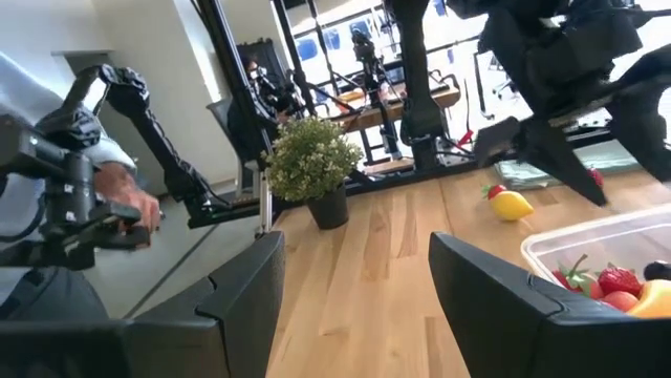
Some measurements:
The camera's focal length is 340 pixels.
Is the strawberry at <619, 279> rightward of where the gripper currently is? Yes.
Still short of the strawberry at <619, 279> after the jaws advance 200 millimetres straight ahead? No.
Determine the vertical component, in the gripper camera image, of the strawberry at <619, 279>'s offset from the gripper's pointing line. Write numbers in words. One hundred thirty-six millimetres down.
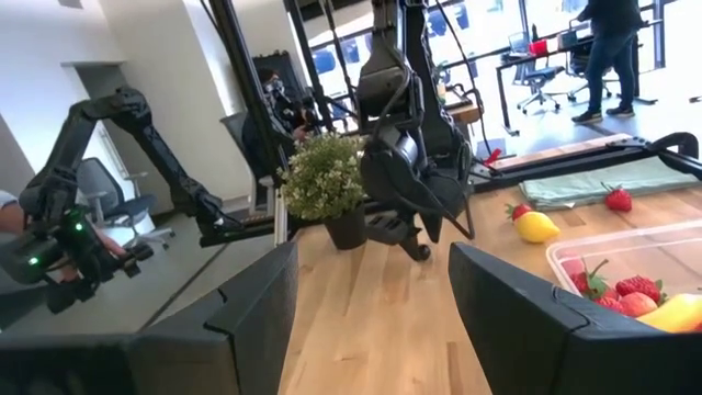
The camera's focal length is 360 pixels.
Is the red strawberry at <637, 284> rightward of where the gripper currently is? Yes.
Still short of the red strawberry at <637, 284> after the jaws advance 100 millimetres straight ahead? Yes.
Determine the vertical component, in the gripper camera image, of the red strawberry at <637, 284>'s offset from the gripper's pointing line. Write numbers in words. One hundred forty-seven millimetres down.
